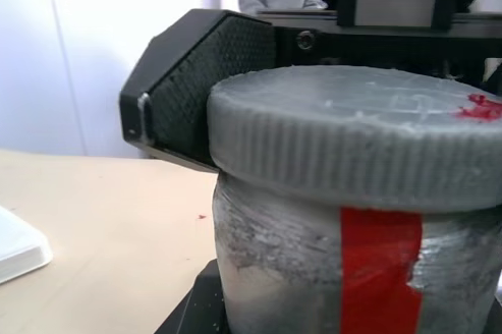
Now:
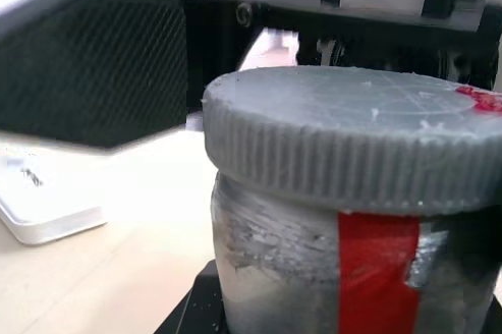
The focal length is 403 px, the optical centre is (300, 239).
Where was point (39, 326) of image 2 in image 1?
out of view
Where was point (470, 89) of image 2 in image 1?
on the gripper
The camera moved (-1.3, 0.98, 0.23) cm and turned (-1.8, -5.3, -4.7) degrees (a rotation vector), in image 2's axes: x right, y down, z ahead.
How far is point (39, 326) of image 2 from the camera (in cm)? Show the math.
In image 1: out of view, so can't triangulate
Estimated depth ≈ 27.3 cm
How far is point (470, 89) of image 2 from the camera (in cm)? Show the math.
In image 1: it moves with the camera, so can't triangulate
Estimated depth ≈ 6.6 cm
